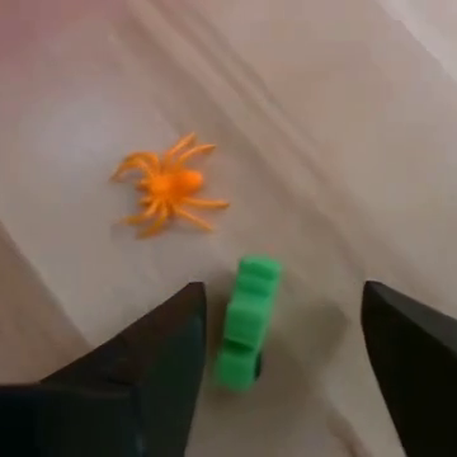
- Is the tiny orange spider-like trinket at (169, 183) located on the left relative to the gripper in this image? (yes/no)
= Yes.
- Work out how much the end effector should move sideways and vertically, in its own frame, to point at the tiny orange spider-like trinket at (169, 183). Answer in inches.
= 1.4 to the left / 1.0 up
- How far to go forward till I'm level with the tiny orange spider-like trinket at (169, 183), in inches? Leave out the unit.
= 0.8
